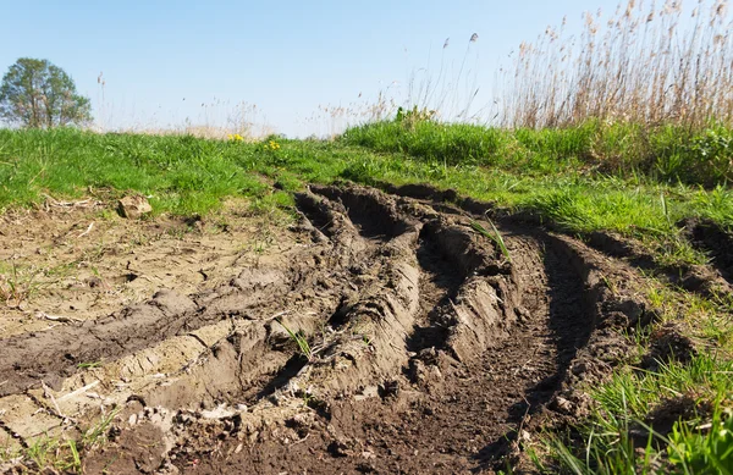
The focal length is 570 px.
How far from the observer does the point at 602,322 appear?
134 inches

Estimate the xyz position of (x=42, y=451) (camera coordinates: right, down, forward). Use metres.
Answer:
(-1.28, 0.84, 2.25)

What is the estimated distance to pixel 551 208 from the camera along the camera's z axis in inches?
227

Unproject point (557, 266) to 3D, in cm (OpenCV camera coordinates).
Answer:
(161, 25, 479)

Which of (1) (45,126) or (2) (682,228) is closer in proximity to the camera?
(2) (682,228)

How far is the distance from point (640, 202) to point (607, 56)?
4.76 meters

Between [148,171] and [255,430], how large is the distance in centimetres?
559

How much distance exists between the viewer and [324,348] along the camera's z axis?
322cm

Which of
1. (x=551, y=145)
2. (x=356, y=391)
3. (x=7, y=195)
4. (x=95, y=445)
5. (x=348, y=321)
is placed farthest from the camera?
(x=551, y=145)

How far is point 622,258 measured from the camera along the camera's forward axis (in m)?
4.57

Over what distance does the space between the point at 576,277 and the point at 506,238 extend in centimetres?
89

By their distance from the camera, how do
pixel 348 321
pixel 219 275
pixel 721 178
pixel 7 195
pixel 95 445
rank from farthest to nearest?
pixel 721 178 > pixel 7 195 > pixel 219 275 > pixel 348 321 > pixel 95 445

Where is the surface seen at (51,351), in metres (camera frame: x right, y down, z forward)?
(-1.69, 0.61, 3.06)

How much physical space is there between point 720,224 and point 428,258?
8.13 feet

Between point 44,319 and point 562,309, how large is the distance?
11.1 feet

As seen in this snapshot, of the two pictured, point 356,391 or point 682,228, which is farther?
point 682,228

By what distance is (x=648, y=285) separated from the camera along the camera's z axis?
12.9 feet

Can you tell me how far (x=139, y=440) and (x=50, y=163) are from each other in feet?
16.5

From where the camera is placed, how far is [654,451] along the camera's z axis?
1803 millimetres

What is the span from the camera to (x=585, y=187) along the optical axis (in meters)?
6.89

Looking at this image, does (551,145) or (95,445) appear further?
(551,145)

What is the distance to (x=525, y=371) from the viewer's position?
3195mm

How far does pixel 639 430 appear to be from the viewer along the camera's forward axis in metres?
2.00
